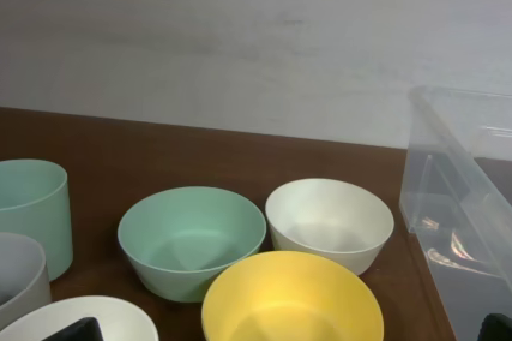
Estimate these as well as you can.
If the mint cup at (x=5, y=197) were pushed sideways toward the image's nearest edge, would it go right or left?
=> left
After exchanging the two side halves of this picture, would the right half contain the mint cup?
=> yes
